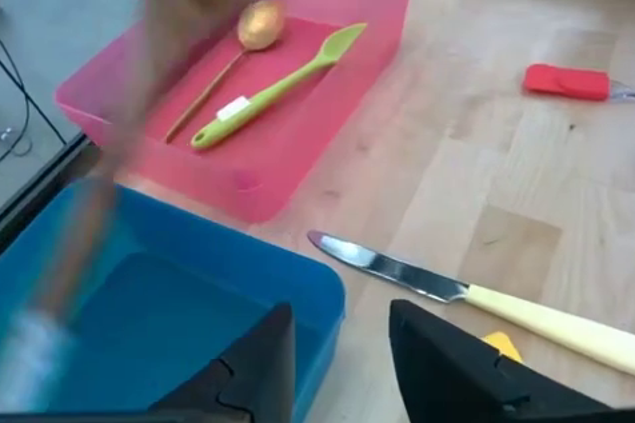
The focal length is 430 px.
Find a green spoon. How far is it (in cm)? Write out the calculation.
Position in the image: (243, 110)
Endpoints: (192, 145), (366, 26)
Span in the image = sqrt((366 - 192)^2 + (145 - 26)^2) = 211 px
True span: about 15.9 cm
Depth = focal length * true span / span in the image = 430 * 15.9 / 211 = 32.4 cm
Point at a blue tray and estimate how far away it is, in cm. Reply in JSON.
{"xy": [186, 282], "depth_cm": 28.8}
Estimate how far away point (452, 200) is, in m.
0.30
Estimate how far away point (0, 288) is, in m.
0.23
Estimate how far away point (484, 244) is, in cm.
27.5
